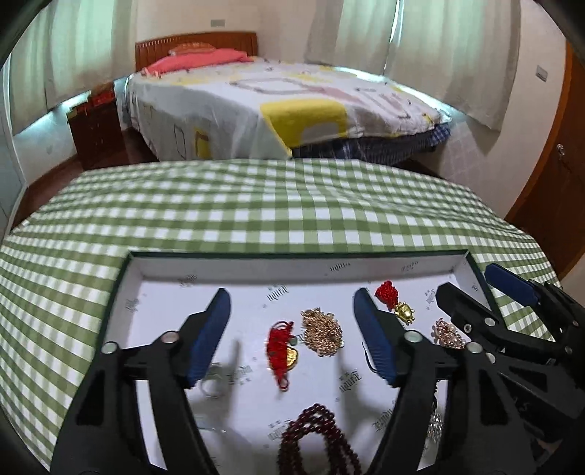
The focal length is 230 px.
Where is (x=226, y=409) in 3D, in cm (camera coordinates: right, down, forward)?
(-4.4, 11.3, 11.1)

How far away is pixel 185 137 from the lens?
55.0 centimetres

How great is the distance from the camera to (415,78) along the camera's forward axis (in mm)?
1042

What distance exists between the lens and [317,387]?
128mm

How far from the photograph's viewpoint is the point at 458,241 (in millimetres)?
244

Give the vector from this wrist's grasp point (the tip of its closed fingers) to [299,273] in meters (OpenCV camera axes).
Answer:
(0.006, -0.005, 0.046)

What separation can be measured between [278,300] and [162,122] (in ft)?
2.759

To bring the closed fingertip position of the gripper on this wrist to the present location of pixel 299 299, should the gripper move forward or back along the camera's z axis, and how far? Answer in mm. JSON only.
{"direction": "forward", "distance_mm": 45}

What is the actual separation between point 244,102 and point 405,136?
0.661 metres

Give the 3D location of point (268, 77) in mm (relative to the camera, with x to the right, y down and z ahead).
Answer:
(-82, -531, 616)

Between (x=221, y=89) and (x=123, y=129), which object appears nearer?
(x=221, y=89)

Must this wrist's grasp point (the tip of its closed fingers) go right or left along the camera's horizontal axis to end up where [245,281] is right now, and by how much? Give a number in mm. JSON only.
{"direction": "left", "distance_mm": 38}

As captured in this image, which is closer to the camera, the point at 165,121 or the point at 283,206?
the point at 283,206

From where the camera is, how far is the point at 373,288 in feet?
0.617

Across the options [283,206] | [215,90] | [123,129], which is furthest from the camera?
[123,129]

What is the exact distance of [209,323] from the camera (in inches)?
3.28

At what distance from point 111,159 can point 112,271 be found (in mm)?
1833

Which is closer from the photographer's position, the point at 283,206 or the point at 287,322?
the point at 287,322

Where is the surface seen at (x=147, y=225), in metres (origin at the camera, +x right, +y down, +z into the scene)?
(-0.162, -0.012, 0.214)

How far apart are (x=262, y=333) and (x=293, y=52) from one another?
2.403 m

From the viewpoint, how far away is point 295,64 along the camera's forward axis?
1370mm

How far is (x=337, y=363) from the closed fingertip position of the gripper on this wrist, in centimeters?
6.6

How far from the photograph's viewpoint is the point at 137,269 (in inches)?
6.16

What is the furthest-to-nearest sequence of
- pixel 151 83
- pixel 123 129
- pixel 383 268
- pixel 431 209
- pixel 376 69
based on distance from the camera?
1. pixel 123 129
2. pixel 376 69
3. pixel 151 83
4. pixel 431 209
5. pixel 383 268

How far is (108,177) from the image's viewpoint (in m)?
0.310

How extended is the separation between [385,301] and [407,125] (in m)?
0.806

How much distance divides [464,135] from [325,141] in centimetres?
132.8
